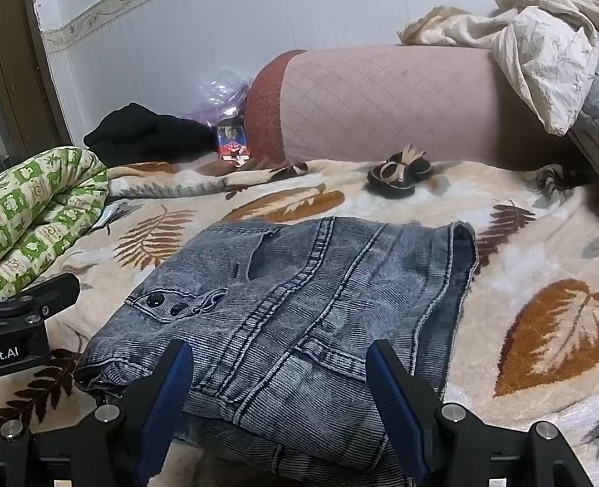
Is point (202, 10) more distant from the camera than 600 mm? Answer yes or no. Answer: yes
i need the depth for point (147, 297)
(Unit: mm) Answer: 239 mm
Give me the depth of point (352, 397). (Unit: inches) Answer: 6.1 in
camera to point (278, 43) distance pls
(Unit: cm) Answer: 78.7 cm
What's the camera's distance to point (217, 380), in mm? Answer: 154 mm
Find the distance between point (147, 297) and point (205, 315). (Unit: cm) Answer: 7.5 cm
